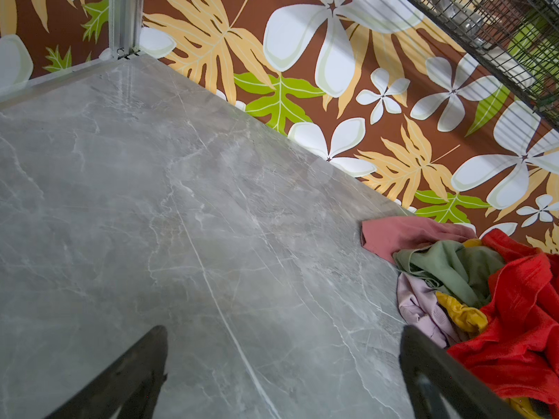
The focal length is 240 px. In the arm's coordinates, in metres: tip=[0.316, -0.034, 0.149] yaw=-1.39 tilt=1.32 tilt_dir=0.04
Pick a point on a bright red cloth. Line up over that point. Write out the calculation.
Bright red cloth: at (544, 354)
Spot straight below the gripper: (193, 405)
Error right in the image ≈ 0.362 m
Error up in the image ≈ 0.051 m
Image right, in the arm's axes = (cos(yaw), sin(yaw)) = (cos(-1.39), sin(-1.39)) = (0.180, -0.984)
Image up, in the arm's axes = (-sin(yaw), cos(yaw)) = (0.984, 0.180)
Move = error right * image right + error up * image up = 0.362 * (0.180, -0.984) + 0.051 * (0.984, 0.180) = (0.115, -0.347) m
New position = tip + move = (0.316, -0.034) + (0.115, -0.347) = (0.431, -0.381) m
Distance to move = sqrt(0.115^2 + (-0.347)^2) = 0.366 m
Lined up before the move (within 0.02 m)? 0.366 >= 0.02, so no
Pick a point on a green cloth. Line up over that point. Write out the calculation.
Green cloth: at (455, 268)
Spot straight below the gripper: (193, 405)
Error right in the image ≈ 0.353 m
Error up in the image ≈ 0.174 m
Image right, in the arm's axes = (cos(yaw), sin(yaw)) = (cos(-1.39), sin(-1.39)) = (0.180, -0.984)
Image up, in the arm's axes = (-sin(yaw), cos(yaw)) = (0.984, 0.180)
Move = error right * image right + error up * image up = 0.353 * (0.180, -0.984) + 0.174 * (0.984, 0.180) = (0.235, -0.316) m
New position = tip + move = (0.316, -0.034) + (0.235, -0.316) = (0.551, -0.350) m
Distance to move = sqrt(0.235^2 + (-0.316)^2) = 0.394 m
Lined up before the move (within 0.02 m)? 0.394 >= 0.02, so no
